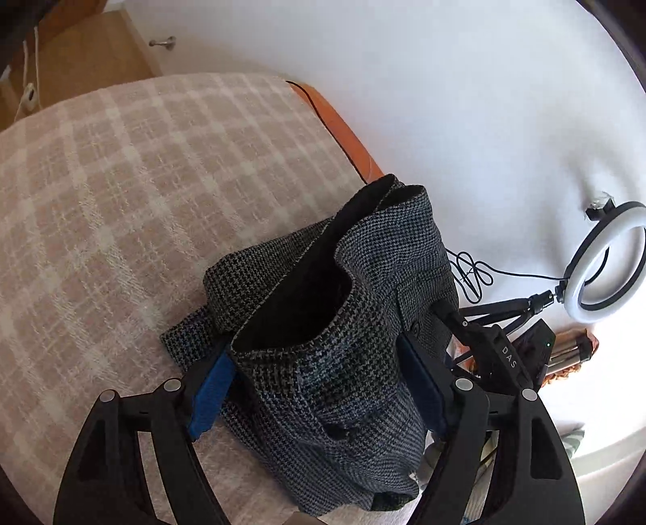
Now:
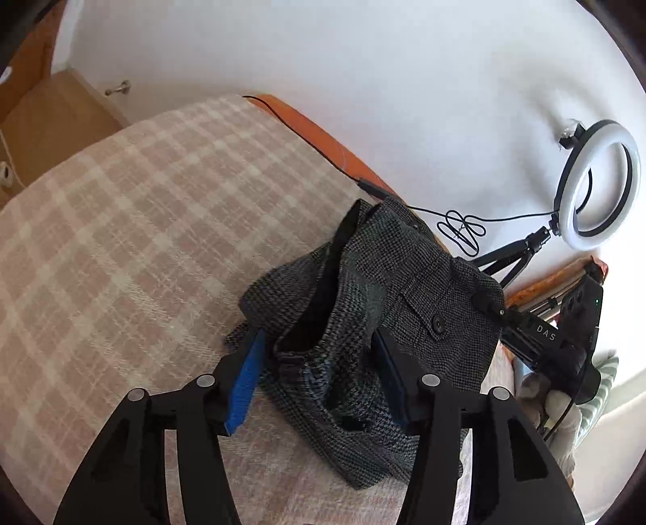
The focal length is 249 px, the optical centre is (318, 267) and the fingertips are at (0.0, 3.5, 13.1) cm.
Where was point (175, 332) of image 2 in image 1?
[147, 313]
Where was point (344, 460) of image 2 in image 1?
[296, 487]
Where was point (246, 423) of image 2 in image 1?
[208, 433]
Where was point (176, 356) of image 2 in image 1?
[142, 342]
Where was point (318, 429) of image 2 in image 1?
[285, 447]
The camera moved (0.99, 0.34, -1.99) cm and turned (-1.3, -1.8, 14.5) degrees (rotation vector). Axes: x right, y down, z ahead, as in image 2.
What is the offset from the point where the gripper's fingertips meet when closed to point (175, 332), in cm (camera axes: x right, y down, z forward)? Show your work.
Match in image 1: (147, 313)
Lens distortion: too large to triangulate
Depth: about 12.5 cm
Right of the camera: about -8.4 cm
Down from the camera: about 3.8 cm
From the fingertips = (right, down, depth) - fingertips = (-8.4, 3.8, 12.5) - (0.0, 3.5, 13.1) = (-8.4, 0.3, -0.6) cm
Is that point where the fingertips would close? no
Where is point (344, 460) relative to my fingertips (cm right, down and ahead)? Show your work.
Match in image 1: (296, 487)
Lens distortion: too large to triangulate
Depth: about 12.0 cm
Right of the camera: about 1.6 cm
Down from the camera: about 12.0 cm
From the fingertips = (right, down, depth) - fingertips = (1.6, 12.0, 12.0) - (0.0, 3.5, 13.1) = (1.6, 8.5, -1.1) cm
Is that point where the fingertips would close? no
